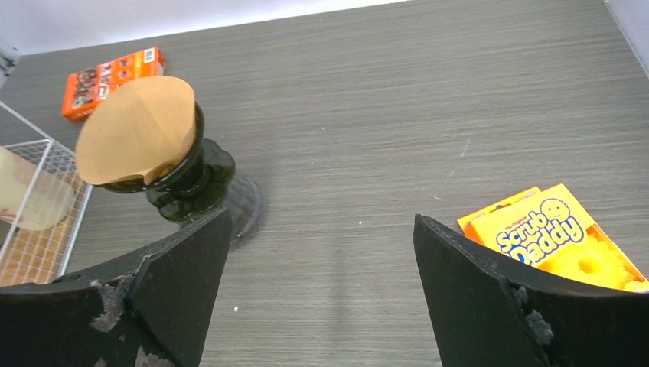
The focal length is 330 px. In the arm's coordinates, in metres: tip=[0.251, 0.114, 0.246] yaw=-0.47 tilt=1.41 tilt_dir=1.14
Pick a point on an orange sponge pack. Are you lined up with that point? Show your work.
Orange sponge pack: pixel (537, 227)
Where the gripper would land, going straight down: (370, 310)
Offset right in the image ≈ 0.170 m
Offset up in the image ≈ 0.066 m
Image right, in the arm's axes = (cos(yaw), sin(yaw)) = (cos(-0.47), sin(-0.47)) = (0.892, -0.453)
Image up, in the arm's axes = (-sin(yaw), cos(yaw)) = (0.453, 0.892)
Move = offset right × image right + offset up × image up = 0.170 × (0.892, -0.453) + 0.066 × (0.453, 0.892) = (0.182, -0.018) m
New position = tip + move = (0.251, 0.114) + (0.182, -0.018) = (0.433, 0.096) m
Length of the move = √(0.182² + (-0.018)²) = 0.183 m
Lined up (within 0.02 m)? 0.183 ≥ 0.02, so no
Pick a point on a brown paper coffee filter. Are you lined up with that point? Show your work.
Brown paper coffee filter: pixel (136, 137)
Where the gripper would land, going straight down: (370, 310)
Offset right in the image ≈ -0.163 m
Offset up in the image ≈ 0.106 m
Image right, in the arm's axes = (cos(yaw), sin(yaw)) = (cos(-0.47), sin(-0.47)) = (0.892, -0.453)
Image up, in the arm's axes = (-sin(yaw), cos(yaw)) = (0.453, 0.892)
Move = offset right × image right + offset up × image up = -0.163 × (0.892, -0.453) + 0.106 × (0.453, 0.892) = (-0.097, 0.168) m
New position = tip + move = (0.251, 0.114) + (-0.097, 0.168) = (0.154, 0.282) m
Length of the move = √((-0.097)² + 0.168²) = 0.194 m
Lined up (within 0.02 m)? 0.194 ≥ 0.02, so no
